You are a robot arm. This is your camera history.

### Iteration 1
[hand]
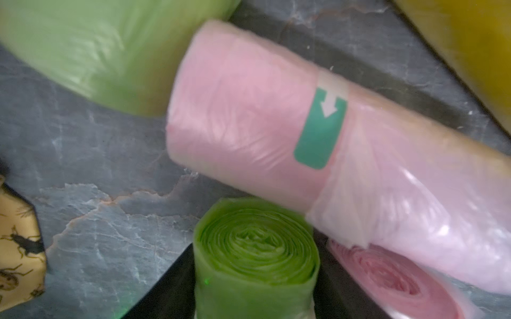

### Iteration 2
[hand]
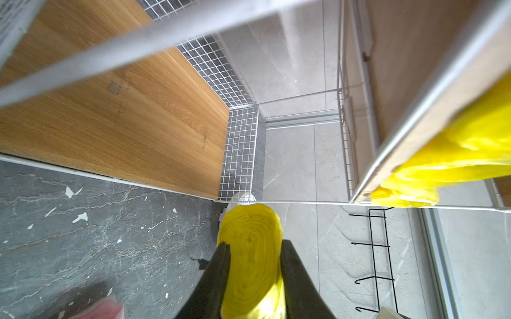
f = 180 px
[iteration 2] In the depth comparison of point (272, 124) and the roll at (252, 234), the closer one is the roll at (252, 234).
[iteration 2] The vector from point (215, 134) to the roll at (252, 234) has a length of 27.9cm.

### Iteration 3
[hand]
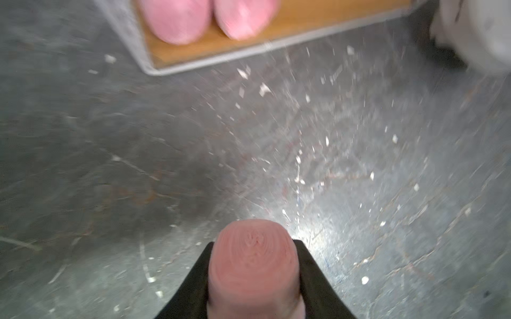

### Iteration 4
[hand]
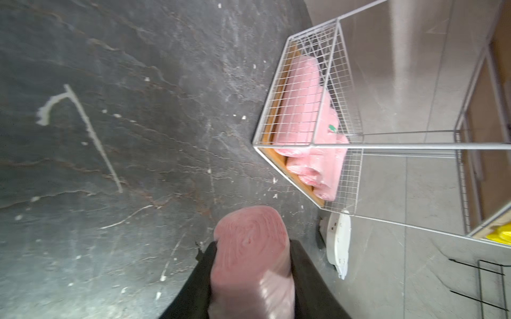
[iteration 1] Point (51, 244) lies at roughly 11.4cm from the camera.
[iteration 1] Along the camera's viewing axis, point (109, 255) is 11.6cm out.
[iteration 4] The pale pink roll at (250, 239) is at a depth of 8.7cm.
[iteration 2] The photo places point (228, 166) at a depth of 36.6cm.
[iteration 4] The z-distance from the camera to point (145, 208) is 14.1cm.
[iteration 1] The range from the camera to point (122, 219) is 10.9cm.
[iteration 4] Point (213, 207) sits 19.2cm from the camera.
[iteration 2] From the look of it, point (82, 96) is 15.9cm from the camera.
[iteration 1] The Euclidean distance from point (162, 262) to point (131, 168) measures 6.1cm.
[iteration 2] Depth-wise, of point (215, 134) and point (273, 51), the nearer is point (215, 134).
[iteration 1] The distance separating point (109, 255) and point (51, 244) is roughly 3.7cm.
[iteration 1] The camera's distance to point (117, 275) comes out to 11.9cm.
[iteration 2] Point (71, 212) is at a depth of 15.8cm.
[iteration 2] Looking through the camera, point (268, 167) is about 71.6cm away.
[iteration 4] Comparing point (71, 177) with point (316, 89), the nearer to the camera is point (71, 177).
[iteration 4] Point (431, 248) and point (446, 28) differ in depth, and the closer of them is point (446, 28).
